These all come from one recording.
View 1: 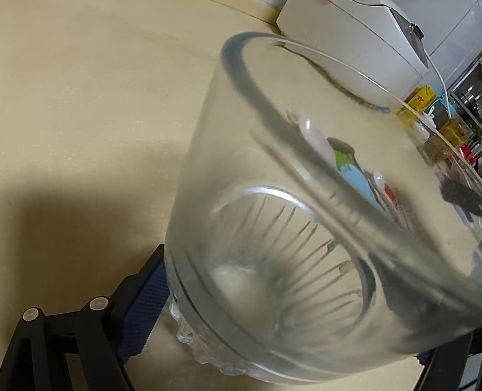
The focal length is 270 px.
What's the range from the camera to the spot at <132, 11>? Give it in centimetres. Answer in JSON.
{"result_cm": 27.5}
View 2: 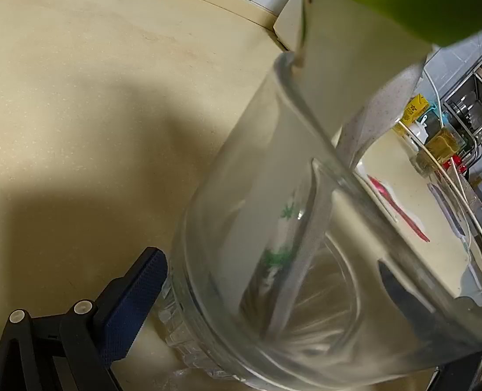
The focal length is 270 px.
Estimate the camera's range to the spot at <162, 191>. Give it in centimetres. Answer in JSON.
{"result_cm": 15.7}
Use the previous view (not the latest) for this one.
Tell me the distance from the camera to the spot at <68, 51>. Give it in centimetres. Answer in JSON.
{"result_cm": 17.6}
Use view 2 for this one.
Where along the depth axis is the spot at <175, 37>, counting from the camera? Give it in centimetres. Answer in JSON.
{"result_cm": 29.0}
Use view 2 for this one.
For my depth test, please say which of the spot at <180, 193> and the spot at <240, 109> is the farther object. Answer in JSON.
{"result": "spot at <240, 109>"}
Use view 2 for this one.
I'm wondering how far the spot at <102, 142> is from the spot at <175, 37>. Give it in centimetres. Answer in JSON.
{"result_cm": 21.5}
